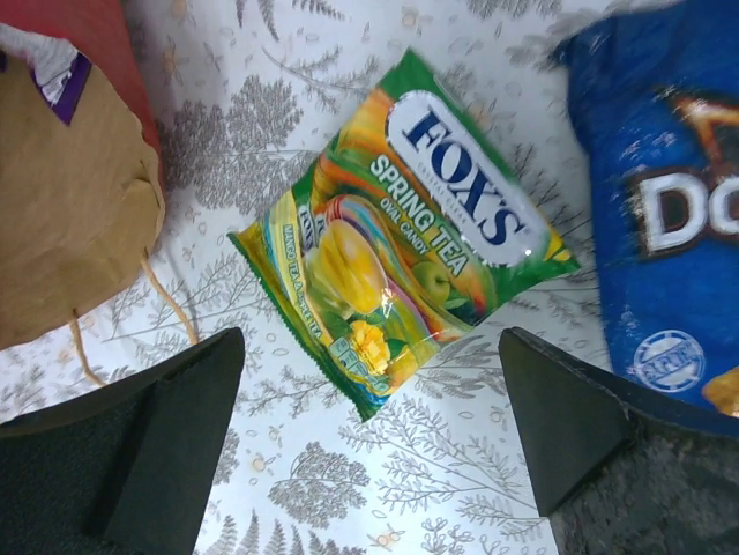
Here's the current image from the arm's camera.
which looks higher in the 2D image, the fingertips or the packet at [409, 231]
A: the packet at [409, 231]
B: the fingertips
A
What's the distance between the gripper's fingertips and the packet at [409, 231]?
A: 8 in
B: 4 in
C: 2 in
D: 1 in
B
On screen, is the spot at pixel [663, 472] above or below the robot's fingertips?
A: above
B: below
B
